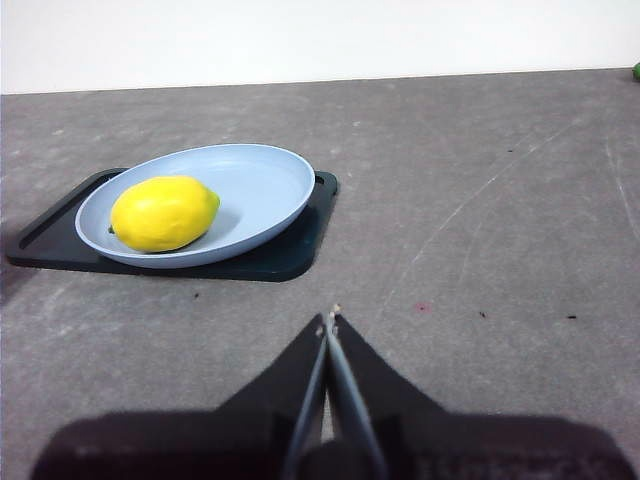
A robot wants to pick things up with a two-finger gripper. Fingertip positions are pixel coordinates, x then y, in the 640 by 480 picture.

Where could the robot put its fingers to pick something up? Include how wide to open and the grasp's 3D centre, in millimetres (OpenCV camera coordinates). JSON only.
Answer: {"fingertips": [[63, 273], [157, 244]], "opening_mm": 70, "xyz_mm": [-170, 16, 357]}

